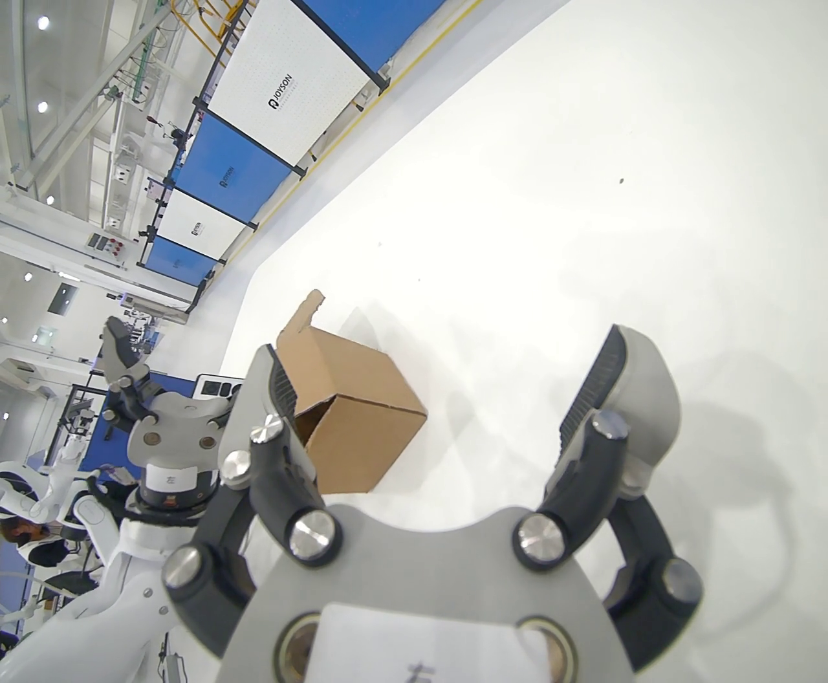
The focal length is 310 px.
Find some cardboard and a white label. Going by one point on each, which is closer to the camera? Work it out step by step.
Cardboard: pixel (360, 413), depth ≈ 19.4 cm
White label: pixel (358, 643), depth ≈ 4.4 cm
Depths: 4.4 < 19.4
Answer: white label
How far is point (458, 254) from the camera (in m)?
0.274
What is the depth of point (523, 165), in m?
0.258
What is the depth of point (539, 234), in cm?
22.2
